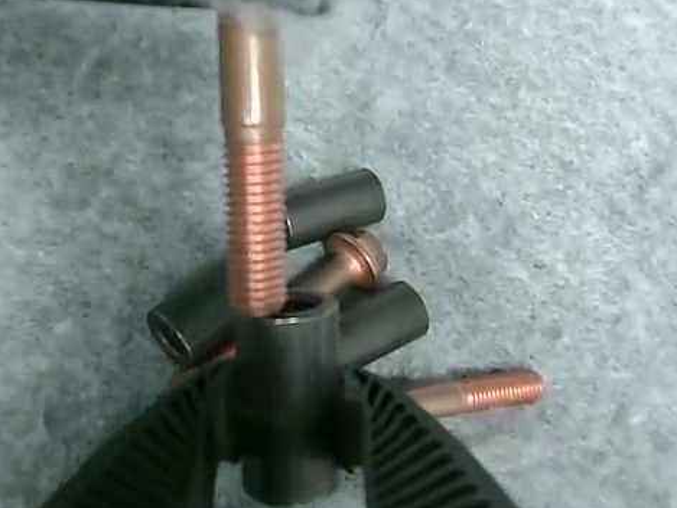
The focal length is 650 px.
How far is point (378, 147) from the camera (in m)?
0.221
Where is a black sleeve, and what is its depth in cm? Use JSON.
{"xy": [285, 380], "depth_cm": 11.3}
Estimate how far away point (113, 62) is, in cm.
21.1
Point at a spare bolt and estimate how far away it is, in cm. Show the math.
Pixel: (477, 394)
Opposite edges: (473, 373), (478, 410)
Apparent span = √((478 − 473)² + (410 − 373)²) = 37 px
Physical span ≈ 1.0 cm
Depth = focal length × physical span ÷ apparent span = 650 × 1.0 ÷ 37 = 17.6 cm
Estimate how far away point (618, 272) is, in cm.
22.0
